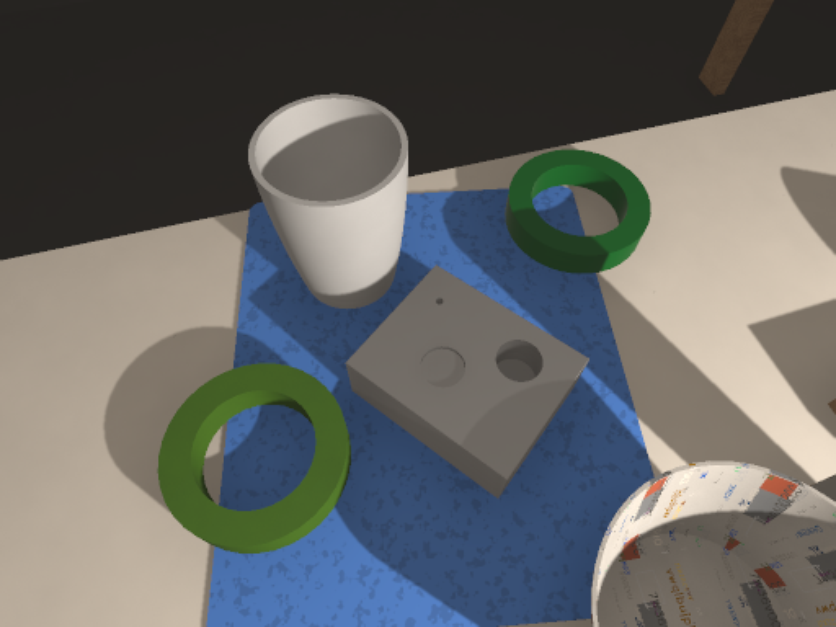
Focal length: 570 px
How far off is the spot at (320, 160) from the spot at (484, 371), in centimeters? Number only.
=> 18.6
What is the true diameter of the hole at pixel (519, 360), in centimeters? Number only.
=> 3.0
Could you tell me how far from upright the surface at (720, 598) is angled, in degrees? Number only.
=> 90
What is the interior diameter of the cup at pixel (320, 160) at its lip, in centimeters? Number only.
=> 8.7
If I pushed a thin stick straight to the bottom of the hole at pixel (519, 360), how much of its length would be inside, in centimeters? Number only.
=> 2.7
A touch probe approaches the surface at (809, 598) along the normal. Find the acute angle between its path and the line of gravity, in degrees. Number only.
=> 74
